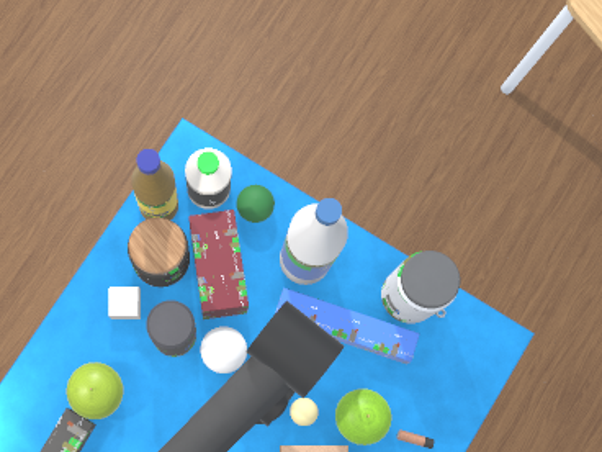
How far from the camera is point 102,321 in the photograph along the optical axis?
134.7 centimetres

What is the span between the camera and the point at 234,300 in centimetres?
129.2

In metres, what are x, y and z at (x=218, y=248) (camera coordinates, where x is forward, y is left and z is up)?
(1.307, 0.117, -0.031)

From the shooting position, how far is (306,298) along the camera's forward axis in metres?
1.345

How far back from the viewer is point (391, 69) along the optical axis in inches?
90.86

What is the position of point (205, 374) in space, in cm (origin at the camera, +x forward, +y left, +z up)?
(134.4, 13.9, -21.7)

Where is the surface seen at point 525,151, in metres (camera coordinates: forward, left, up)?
(2.289, -0.529, 0.176)

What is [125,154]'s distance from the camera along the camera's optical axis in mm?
2199

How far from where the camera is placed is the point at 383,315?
1.388 m

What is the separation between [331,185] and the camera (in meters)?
2.227

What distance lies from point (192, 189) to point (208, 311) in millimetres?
179

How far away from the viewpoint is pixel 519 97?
2319 millimetres

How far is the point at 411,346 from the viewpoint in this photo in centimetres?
134.3

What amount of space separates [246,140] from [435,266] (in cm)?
105.6
